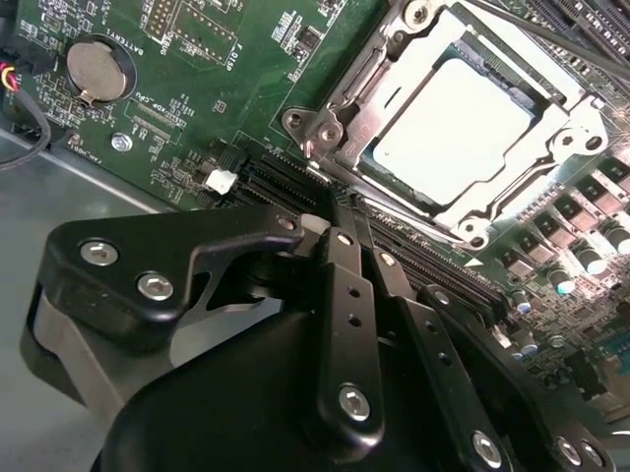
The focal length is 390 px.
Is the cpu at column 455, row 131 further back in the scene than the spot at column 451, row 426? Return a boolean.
True
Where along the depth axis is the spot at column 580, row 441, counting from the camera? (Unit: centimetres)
8.1 cm
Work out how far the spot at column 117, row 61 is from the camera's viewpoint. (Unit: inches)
5.1 in
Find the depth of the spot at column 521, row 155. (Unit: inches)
5.5 in
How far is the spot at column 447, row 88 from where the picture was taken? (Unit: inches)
5.0 in
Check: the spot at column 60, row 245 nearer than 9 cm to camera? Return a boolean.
True
